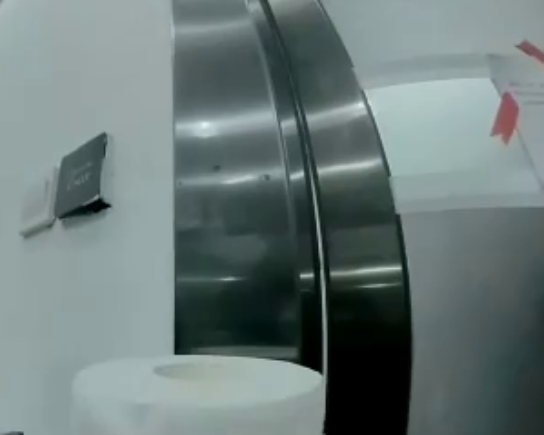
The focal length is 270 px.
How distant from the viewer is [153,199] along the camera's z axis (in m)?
0.247

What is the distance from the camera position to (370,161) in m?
0.397

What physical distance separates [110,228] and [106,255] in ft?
0.097

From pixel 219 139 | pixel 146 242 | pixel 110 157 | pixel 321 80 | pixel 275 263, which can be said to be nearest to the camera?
pixel 275 263

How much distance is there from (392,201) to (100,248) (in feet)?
1.154

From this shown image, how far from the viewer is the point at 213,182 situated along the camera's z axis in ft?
0.584

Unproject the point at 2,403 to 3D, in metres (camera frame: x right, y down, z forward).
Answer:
(-0.377, 0.249, 0.203)

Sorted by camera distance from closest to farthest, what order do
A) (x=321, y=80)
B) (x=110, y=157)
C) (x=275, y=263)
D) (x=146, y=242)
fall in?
(x=275, y=263), (x=146, y=242), (x=110, y=157), (x=321, y=80)

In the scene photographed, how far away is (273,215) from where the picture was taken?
162mm

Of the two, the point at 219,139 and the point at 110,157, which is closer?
the point at 219,139

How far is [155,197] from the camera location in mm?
246

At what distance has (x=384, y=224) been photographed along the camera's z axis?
36.4cm

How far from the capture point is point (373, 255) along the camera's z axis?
0.354 m

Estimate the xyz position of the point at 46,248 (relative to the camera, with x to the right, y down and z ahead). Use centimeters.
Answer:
(-27.8, 2.1, 27.2)

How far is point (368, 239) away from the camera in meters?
0.361

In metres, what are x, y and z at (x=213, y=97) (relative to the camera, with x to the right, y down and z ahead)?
(-0.037, -0.088, 0.203)

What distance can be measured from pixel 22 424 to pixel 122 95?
46.3 cm

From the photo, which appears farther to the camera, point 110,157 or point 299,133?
point 299,133

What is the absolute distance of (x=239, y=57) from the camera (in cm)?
21.1

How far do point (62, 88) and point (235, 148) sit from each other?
16.57 inches

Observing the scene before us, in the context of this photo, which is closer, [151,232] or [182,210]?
[182,210]

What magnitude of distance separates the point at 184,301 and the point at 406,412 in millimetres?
308

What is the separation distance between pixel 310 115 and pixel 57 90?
417 mm
